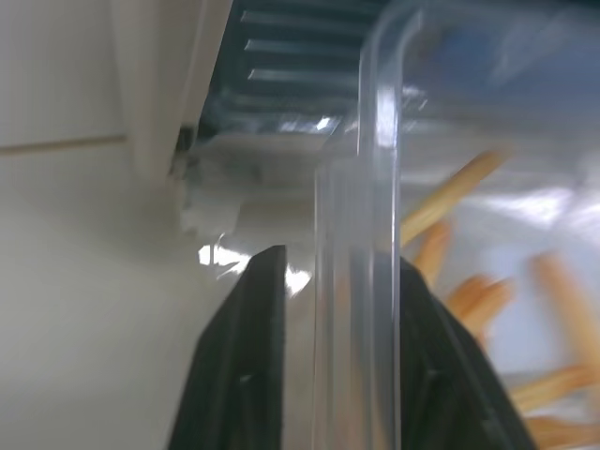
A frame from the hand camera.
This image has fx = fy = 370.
**Question:** Is pixel (469,349) or pixel (30,148) the nearer one?
**Answer:** pixel (469,349)

**Question:** Estimate depth: pixel (96,153).
**Answer:** approx. 160 millimetres

**Question:** Which is closest to the camera between pixel (40,145) and pixel (453,414)?
**Answer:** pixel (453,414)

**Question:** Is pixel (442,397) out past 47 millimetres from the camera? Write 1 for yes and 0 for no.
**Answer:** 1

